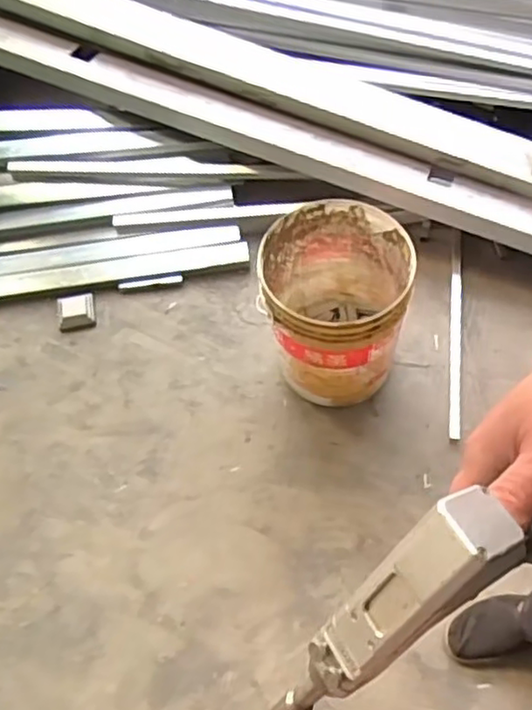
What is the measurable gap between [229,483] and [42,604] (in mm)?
406

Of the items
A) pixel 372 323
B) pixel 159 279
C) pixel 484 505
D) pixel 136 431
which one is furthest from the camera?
pixel 159 279

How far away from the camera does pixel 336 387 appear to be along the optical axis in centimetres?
138.2

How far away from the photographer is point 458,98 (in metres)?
1.776

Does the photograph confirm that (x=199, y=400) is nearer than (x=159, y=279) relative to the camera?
Yes

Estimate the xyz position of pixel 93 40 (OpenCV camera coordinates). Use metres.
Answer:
(-0.462, -0.858, 1.889)

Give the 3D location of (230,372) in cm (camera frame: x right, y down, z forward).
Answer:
(-7.6, 3.9, 153.4)

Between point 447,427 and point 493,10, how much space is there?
121.8 cm

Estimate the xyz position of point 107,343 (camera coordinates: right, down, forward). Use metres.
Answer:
(-0.361, -0.028, 1.612)

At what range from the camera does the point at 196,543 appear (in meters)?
1.355

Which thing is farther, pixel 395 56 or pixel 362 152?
pixel 395 56

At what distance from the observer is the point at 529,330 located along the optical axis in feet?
4.925

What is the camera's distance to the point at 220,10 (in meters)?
1.927

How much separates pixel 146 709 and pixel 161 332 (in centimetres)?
78.4

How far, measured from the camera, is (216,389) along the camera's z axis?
151.9 centimetres

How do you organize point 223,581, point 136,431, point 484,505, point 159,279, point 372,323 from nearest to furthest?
point 484,505, point 372,323, point 223,581, point 136,431, point 159,279

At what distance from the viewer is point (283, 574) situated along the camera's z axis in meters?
1.312

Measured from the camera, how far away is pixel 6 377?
1.586m

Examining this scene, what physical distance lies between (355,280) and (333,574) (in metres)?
0.630

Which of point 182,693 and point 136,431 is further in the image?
point 136,431

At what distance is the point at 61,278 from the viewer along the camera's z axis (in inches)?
69.71

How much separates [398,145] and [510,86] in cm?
43.6

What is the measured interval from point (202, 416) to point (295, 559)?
37.2 cm
